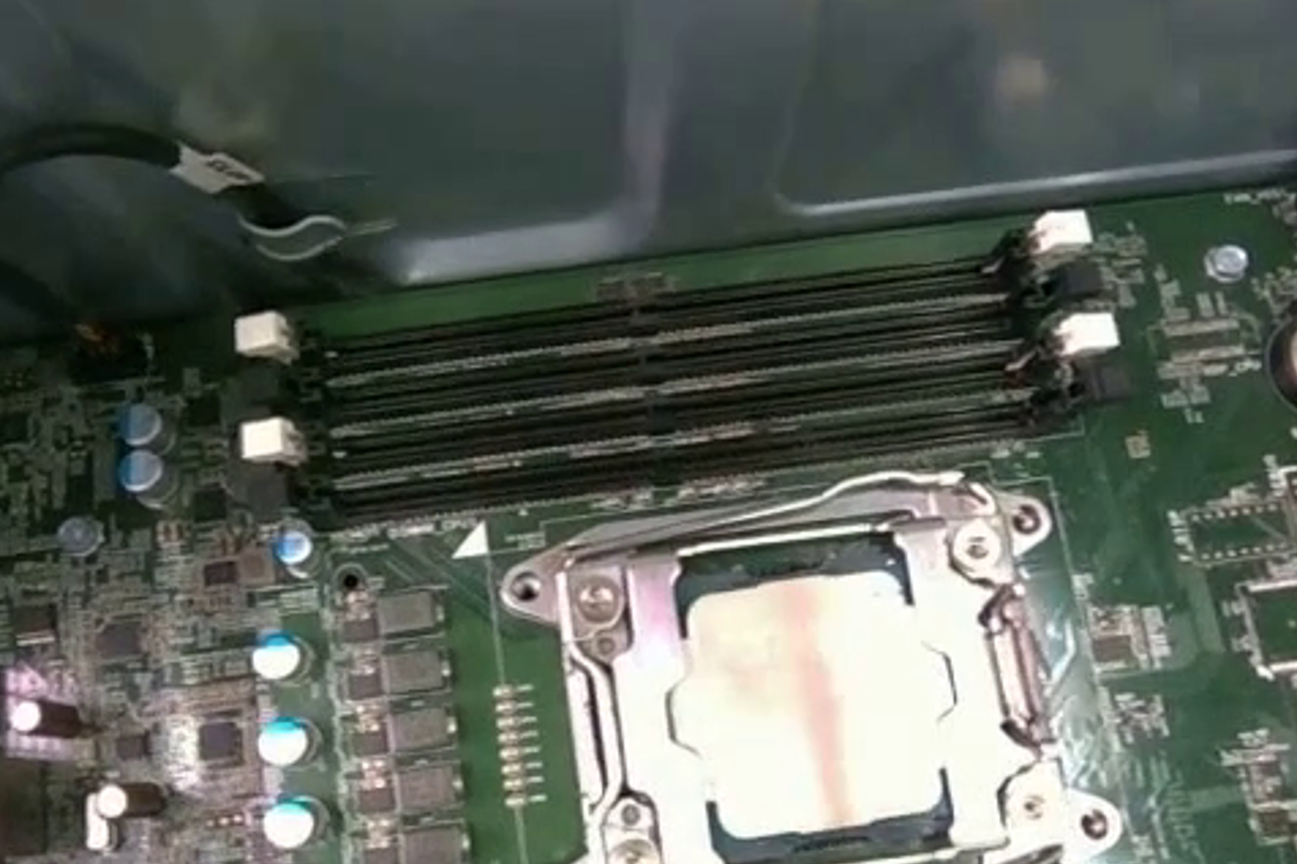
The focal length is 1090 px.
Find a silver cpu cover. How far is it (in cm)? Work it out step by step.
Position in the image: (837, 693)
Endpoints: (575, 750), (1035, 662)
Apparent size = sqrt((1035 - 575)^2 + (750 - 662)^2) = 468 px
Physical size: about 8.3 cm
Depth = focal length * physical size / apparent size = 1090 * 8.3 / 468 = 19.3 cm
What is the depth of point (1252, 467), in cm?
20.5
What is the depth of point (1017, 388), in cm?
20.6
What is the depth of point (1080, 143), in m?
0.199
